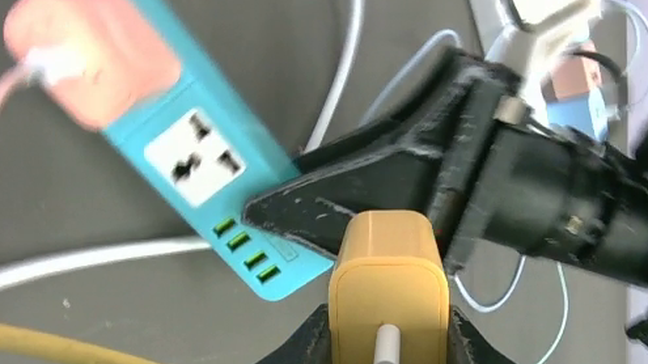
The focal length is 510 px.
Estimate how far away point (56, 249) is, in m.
0.233
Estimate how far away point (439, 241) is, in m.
0.221
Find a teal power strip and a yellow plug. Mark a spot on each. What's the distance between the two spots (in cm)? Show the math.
Teal power strip: pixel (198, 144), depth ≈ 22.4 cm
Yellow plug: pixel (389, 279), depth ≈ 11.7 cm
Gap across the image ≈ 9.9 cm
Depth gap = 22.4 - 11.7 = 10.7 cm
Straight-line distance = √(gap across the image² + depth gap²) = √(9.9² + 10.7²) = 14.6 cm
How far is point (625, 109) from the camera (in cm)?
66.5
